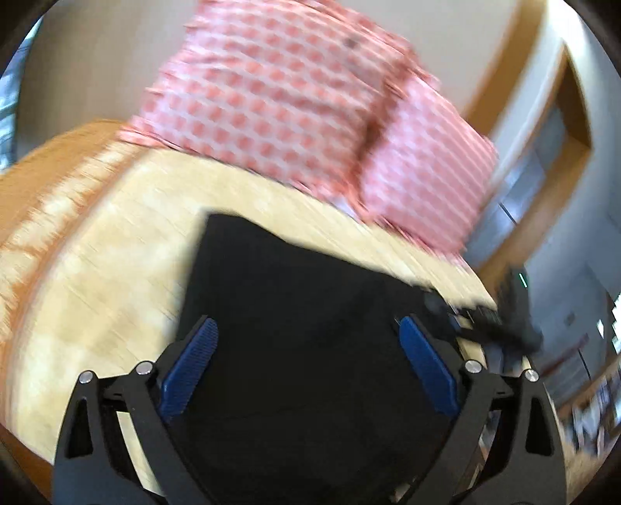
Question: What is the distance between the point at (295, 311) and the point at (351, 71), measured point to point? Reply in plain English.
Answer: About 47 cm apart.

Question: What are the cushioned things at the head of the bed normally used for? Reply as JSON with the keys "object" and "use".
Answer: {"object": "pillows", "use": "supporting the head while resting or sleeping"}

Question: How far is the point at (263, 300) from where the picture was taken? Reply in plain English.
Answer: Maybe 20 cm.

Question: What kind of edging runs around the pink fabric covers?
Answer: A ruffled frill

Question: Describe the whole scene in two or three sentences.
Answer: A wide-angle view shows a bed with a cream and orange-brown patterned cover and two pink-and-white pillows. A piece of black fabric lies on the bed, in front of a gripper with two dark fingers that have blue pads. Wood-framed openings and a pale wall can be seen to the right.

